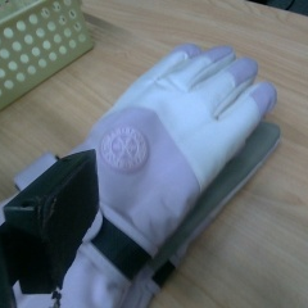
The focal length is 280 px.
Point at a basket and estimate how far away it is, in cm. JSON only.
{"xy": [4, 58], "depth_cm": 28.8}
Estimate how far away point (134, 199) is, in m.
0.159
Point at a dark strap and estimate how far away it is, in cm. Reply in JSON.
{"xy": [117, 246], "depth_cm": 14.2}
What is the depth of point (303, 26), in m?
0.350
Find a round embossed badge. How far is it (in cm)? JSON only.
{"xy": [125, 148], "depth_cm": 17.0}
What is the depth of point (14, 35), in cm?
28.5
